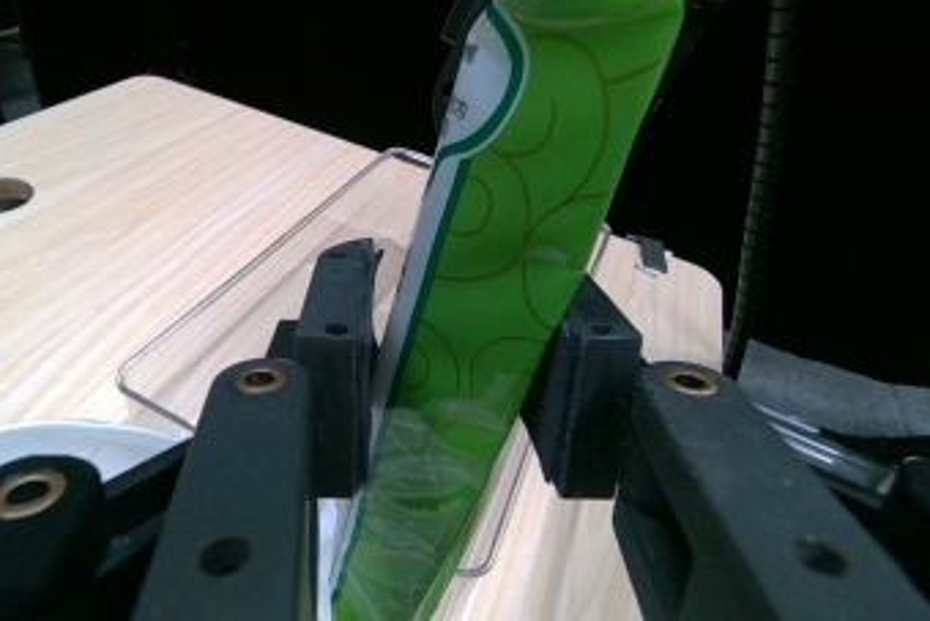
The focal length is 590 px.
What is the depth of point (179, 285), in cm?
38.4
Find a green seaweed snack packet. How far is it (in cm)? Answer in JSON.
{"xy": [573, 34], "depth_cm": 6.9}
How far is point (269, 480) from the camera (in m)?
0.06
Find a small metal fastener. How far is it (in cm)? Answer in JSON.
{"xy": [28, 491], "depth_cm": 5.9}
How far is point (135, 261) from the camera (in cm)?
39.6
